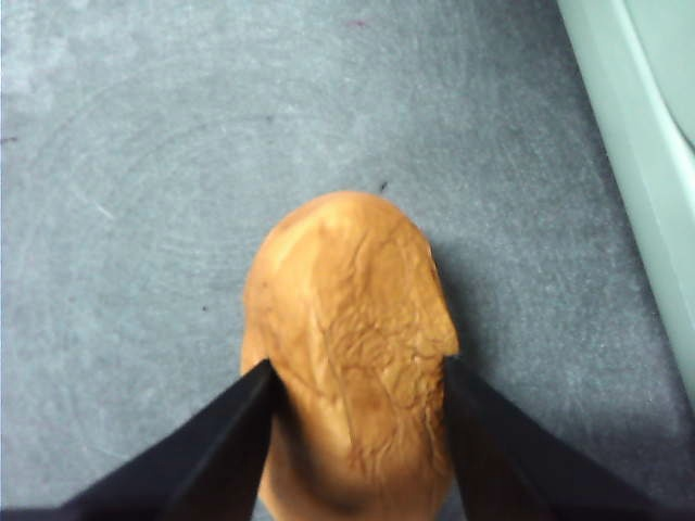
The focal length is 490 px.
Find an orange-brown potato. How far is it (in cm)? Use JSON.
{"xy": [349, 319], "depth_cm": 10.9}
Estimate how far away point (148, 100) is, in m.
0.188
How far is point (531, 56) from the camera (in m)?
0.182
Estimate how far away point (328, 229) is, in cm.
11.6
